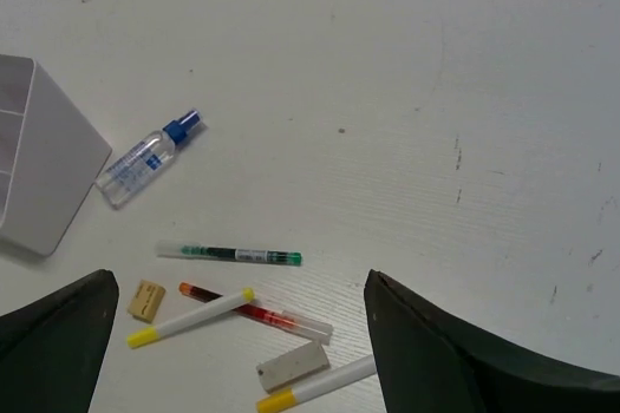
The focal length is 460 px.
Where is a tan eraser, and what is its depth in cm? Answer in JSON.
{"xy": [143, 307], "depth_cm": 41.3}
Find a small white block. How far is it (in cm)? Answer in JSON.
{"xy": [305, 360], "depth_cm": 35.5}
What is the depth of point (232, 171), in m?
0.466
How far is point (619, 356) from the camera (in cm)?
31.0
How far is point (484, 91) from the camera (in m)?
0.428
